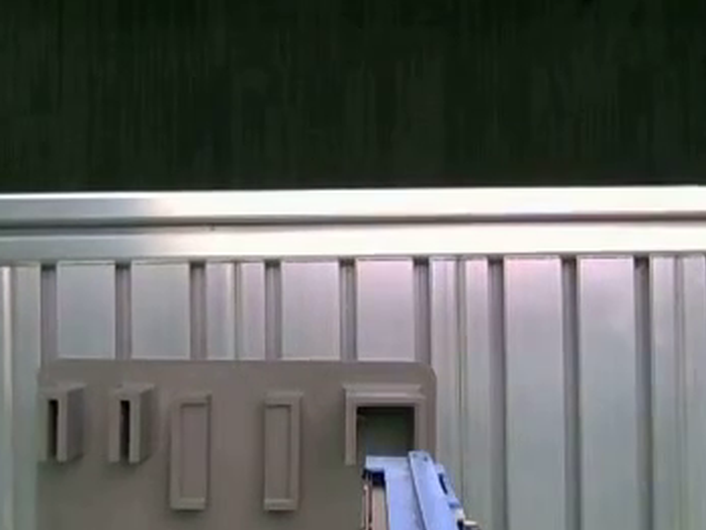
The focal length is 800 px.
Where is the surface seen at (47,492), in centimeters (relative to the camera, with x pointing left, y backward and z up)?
(15.9, -41.5, -11.9)

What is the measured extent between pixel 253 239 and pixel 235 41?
93.0cm

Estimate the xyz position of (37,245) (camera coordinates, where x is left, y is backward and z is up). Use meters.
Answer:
(0.167, -0.429, 0.010)

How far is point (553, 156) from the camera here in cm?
126.6

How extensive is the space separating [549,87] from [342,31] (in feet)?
1.112

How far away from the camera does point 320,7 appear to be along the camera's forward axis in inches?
50.57

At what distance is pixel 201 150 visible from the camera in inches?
50.23

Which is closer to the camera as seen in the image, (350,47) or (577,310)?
(577,310)

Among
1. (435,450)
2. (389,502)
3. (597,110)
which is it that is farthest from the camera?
(597,110)

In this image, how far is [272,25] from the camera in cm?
128.4

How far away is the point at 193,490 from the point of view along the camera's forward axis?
407 mm

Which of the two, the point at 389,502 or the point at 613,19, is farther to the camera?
the point at 613,19

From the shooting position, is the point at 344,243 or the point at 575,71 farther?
the point at 575,71

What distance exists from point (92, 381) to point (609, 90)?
1068mm

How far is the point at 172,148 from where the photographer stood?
4.188 ft

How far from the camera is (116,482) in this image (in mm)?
414

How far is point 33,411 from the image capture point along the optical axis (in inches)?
16.66

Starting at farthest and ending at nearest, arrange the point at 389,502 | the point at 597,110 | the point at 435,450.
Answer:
the point at 597,110
the point at 435,450
the point at 389,502

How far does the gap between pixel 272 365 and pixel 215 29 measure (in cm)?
98.3

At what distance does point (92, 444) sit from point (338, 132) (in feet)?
3.013

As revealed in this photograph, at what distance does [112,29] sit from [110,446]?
3.405ft

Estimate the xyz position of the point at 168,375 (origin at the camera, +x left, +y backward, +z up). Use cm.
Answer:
(9.6, -41.7, -5.8)

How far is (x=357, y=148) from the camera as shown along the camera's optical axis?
1.272 meters
